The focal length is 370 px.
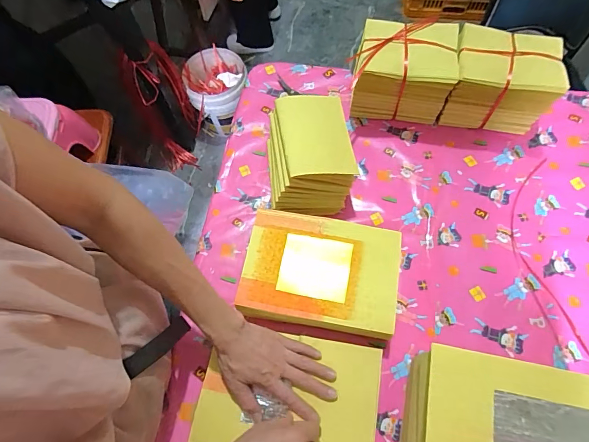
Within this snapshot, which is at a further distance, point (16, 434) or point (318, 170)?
point (318, 170)

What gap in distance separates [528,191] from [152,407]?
67.5 centimetres

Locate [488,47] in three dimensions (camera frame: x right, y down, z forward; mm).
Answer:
(319, -285, 601)

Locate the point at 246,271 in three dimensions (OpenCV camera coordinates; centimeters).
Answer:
(-7.1, 7.6, 55.0)

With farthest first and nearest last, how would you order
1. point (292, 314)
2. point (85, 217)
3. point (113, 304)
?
point (292, 314) → point (113, 304) → point (85, 217)

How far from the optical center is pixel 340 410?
492 mm

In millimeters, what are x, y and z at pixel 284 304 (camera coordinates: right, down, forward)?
(-15, 120, 529)

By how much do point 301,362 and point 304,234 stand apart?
186mm

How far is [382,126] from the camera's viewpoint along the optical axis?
70.9cm

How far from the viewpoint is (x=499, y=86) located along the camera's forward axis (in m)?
0.581

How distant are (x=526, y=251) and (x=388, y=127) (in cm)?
32.3

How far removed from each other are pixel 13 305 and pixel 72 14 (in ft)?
6.061

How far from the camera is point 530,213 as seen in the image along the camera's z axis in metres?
0.629

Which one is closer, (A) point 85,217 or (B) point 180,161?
(A) point 85,217

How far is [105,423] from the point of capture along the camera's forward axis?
31.6 centimetres

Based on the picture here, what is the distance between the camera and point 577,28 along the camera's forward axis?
3.545 ft

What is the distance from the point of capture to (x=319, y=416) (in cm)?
48.7

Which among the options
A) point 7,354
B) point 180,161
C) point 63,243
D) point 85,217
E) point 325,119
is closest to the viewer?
point 7,354

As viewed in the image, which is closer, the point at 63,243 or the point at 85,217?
the point at 63,243

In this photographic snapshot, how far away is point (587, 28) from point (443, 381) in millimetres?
1244

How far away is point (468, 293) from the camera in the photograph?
1.913 feet

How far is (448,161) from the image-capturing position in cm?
67.2

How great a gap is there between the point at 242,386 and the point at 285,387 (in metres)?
0.057
